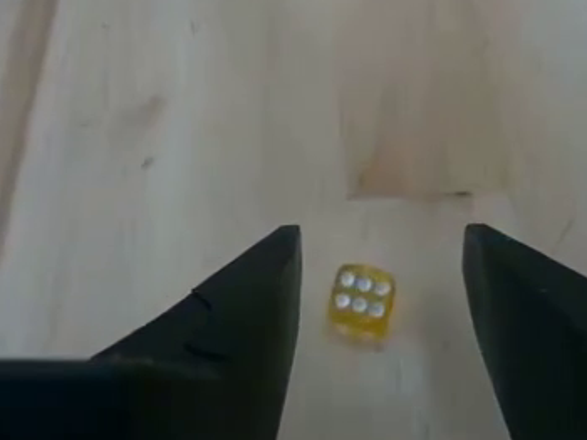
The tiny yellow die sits three centimetres from the gripper's fingertips.
